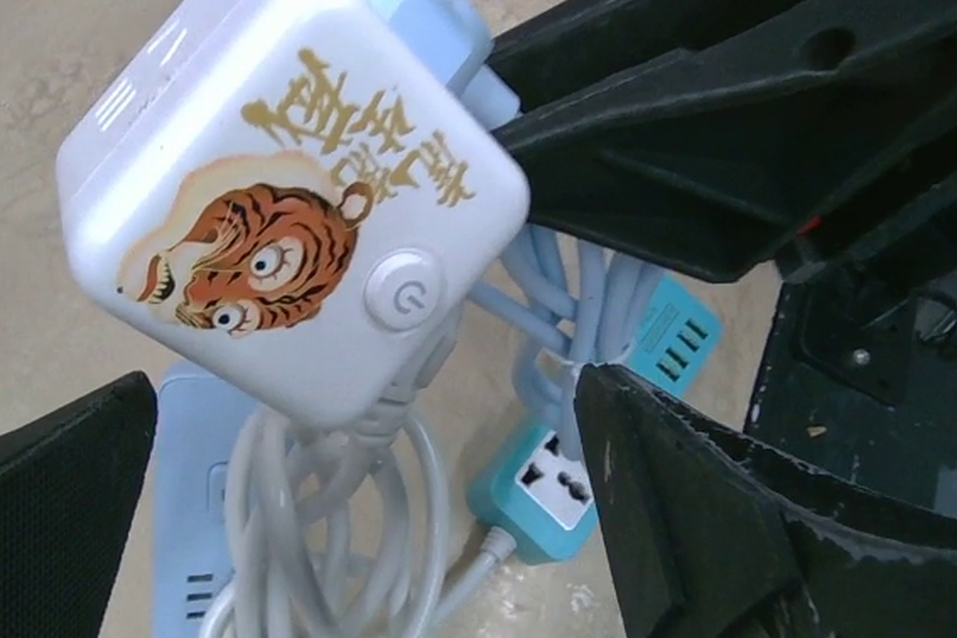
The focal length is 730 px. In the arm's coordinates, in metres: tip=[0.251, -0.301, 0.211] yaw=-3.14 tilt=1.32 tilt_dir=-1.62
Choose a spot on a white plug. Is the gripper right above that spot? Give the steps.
White plug: at (292, 194)
Going straight down, the gripper lands at: (377, 378)
Offset right in the picture ≈ -0.022 m
Offset up in the picture ≈ 0.005 m
Picture right, in the arm's axes = (cos(yaw), sin(yaw)) = (cos(-3.14), sin(-3.14)) = (-1.000, -0.002)
Picture up, in the arm's axes = (-sin(yaw), cos(yaw)) = (0.002, -1.000)
Move = offset right × picture right + offset up × picture up = -0.022 × (-1.000, -0.002) + 0.005 × (0.002, -1.000) = (0.022, -0.005) m
Target = tip + move = (0.251, -0.301) + (0.022, -0.005) = (0.273, -0.306) m
Distance to move = √(0.022² + (-0.005)²) = 0.023 m
Lined up (within 0.02 m)? 0.023 ≥ 0.02, so no
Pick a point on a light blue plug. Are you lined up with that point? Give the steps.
Light blue plug: at (532, 493)
Going straight down, the gripper lands at: (377, 378)
Offset right in the picture ≈ 0.098 m
Offset up in the picture ≈ 0.008 m (measured in the arm's xy plane; from this camera angle, the point appears below the landing spot)
Picture right, in the arm's axes = (cos(yaw), sin(yaw)) = (cos(-3.14), sin(-3.14)) = (-1.000, -0.002)
Picture up, in the arm's axes = (-sin(yaw), cos(yaw)) = (0.002, -1.000)
Move = offset right × picture right + offset up × picture up = 0.098 × (-1.000, -0.002) + 0.008 × (0.002, -1.000) = (-0.098, -0.008) m
Target = tip + move = (0.251, -0.301) + (-0.098, -0.008) = (0.153, -0.309) m
Distance to move = √((-0.098)² + (-0.008)²) = 0.098 m
Lined up (within 0.02 m)? 0.098 ≥ 0.02, so no
